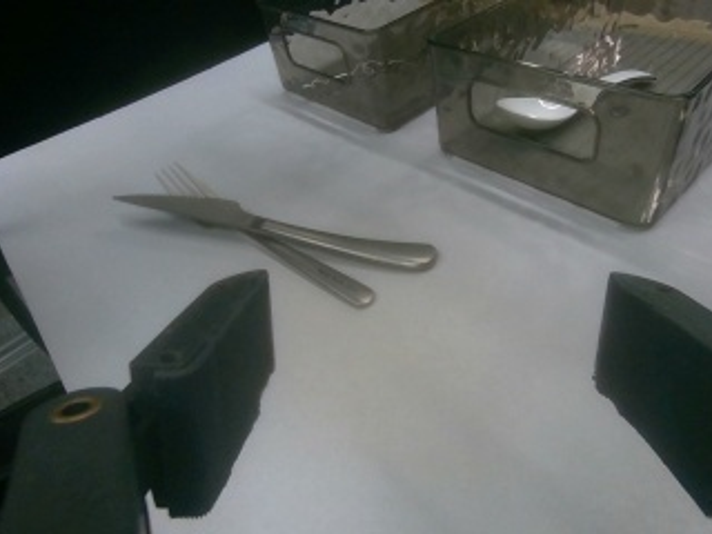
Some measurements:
Please estimate how far the steel knife at x=288, y=232 lies from the fork at x=303, y=270.
The distance is about 2.9 cm.
How far is pixel x=254, y=334 from pixel x=10, y=65?
Estimated: 122.7 cm.
What distance is pixel x=10, y=65 from the camera at?
Estimated at 102.3 cm.
Which one is more in the foreground, the steel knife at x=288, y=232 or pixel x=343, y=419?
Pixel x=343, y=419.
